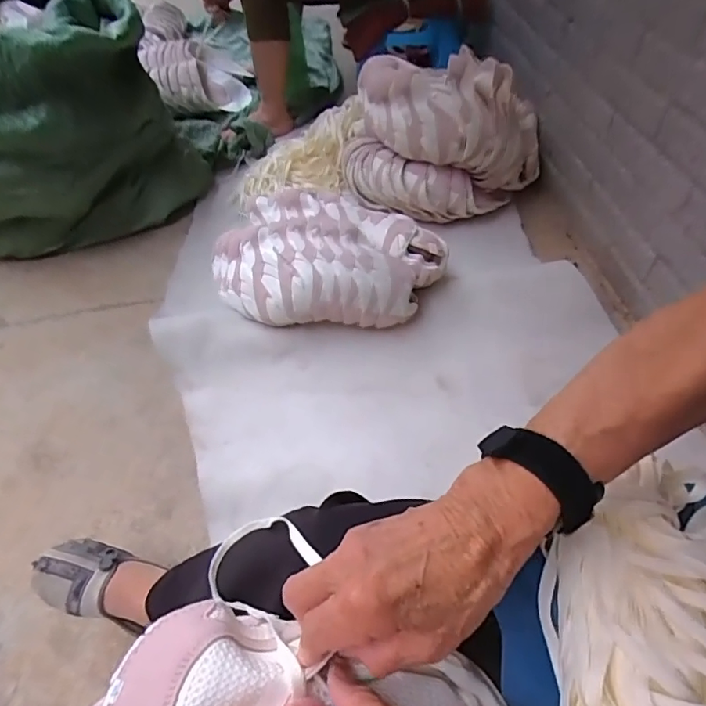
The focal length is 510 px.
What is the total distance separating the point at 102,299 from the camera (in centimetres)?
114.1

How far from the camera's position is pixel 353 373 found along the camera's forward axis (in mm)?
914

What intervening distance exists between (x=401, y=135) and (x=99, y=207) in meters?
0.726

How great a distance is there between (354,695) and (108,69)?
1259mm

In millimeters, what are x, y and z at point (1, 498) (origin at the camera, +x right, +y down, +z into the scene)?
(-568, 236, 826)

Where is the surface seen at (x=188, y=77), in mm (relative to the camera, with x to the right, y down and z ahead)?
(-523, -873, 1619)

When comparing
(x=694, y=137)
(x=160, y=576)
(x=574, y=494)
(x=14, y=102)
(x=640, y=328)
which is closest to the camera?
(x=574, y=494)

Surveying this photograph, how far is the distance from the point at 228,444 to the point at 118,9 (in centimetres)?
102.0

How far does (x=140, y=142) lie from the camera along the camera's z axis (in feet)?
4.025

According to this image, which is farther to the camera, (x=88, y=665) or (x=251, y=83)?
(x=251, y=83)

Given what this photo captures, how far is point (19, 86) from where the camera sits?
95.6cm

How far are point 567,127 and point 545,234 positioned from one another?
23.8 centimetres

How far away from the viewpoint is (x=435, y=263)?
3.140 ft

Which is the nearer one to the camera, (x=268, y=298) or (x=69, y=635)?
(x=69, y=635)

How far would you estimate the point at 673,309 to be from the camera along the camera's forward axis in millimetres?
286

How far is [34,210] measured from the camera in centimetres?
107.0

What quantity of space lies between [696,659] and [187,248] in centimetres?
122.5

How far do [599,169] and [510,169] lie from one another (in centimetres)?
18.6

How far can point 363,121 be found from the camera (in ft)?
4.222

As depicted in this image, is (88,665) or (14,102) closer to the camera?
(88,665)

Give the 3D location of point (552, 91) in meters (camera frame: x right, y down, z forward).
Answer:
(0.457, -0.600, 1.170)

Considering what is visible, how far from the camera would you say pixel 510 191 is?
1.204 meters

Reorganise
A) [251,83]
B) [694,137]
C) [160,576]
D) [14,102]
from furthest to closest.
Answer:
[251,83]
[14,102]
[694,137]
[160,576]
